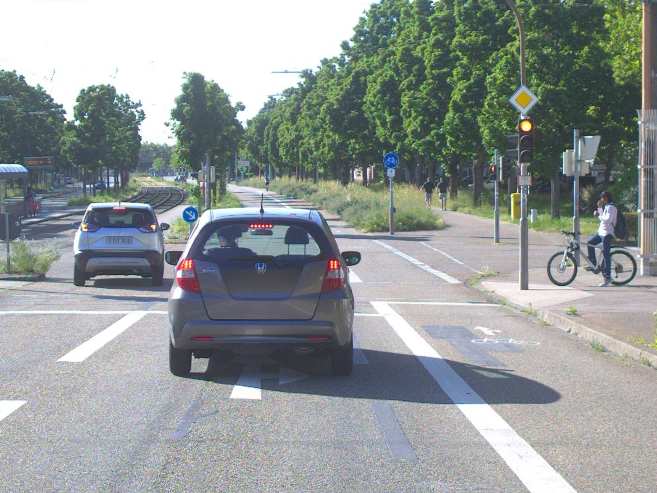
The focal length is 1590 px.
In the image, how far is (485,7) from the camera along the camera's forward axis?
7758 cm

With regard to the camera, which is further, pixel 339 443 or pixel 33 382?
pixel 33 382

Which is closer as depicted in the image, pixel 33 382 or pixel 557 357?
pixel 33 382

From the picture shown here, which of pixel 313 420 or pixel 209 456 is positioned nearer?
pixel 209 456

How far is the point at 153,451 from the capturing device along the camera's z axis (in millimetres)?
9839

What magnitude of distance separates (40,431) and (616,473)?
388cm

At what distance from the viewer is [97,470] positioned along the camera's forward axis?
9.33 meters

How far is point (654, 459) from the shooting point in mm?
9845

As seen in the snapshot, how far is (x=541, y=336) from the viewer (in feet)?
63.6

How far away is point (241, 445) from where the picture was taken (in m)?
10.1

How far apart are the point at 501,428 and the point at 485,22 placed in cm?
6843

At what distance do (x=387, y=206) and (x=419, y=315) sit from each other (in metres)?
46.3

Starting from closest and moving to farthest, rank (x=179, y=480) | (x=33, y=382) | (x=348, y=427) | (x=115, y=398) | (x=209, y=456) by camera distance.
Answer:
(x=179, y=480)
(x=209, y=456)
(x=348, y=427)
(x=115, y=398)
(x=33, y=382)

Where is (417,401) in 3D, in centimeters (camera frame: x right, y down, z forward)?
(71, 123, 1267)

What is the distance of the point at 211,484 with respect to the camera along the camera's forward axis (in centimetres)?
874

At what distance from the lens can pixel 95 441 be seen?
10.4 meters

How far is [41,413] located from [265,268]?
2.87 metres

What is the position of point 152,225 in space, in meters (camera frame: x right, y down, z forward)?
(-3.30, -0.38, 29.60)

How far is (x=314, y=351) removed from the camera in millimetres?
13845

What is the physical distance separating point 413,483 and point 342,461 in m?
0.88

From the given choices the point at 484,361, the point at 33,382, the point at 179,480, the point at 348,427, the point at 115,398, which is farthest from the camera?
the point at 484,361

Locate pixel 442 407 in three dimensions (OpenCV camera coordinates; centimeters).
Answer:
(88, 124, 1232)

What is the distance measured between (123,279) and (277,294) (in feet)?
62.5
